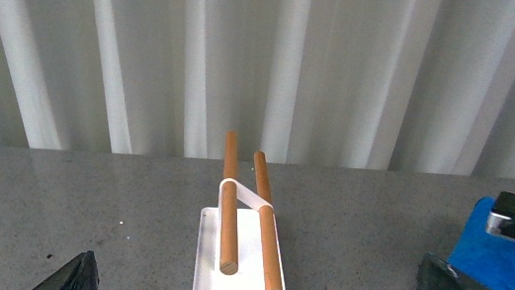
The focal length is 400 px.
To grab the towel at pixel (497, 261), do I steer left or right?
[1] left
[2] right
[2]
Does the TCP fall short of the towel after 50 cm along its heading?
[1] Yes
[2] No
[2]
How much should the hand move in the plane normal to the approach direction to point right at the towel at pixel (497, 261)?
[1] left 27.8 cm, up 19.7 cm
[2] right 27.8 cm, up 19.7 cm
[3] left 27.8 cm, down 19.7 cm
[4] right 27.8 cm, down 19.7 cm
[4]
